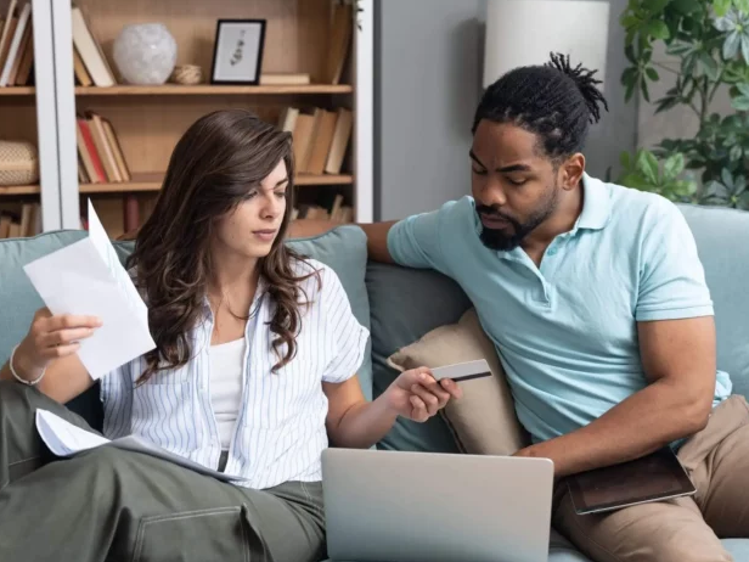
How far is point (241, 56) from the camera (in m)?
3.621
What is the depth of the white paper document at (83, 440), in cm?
149.1
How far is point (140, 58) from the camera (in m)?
3.475
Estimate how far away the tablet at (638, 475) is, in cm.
168.3
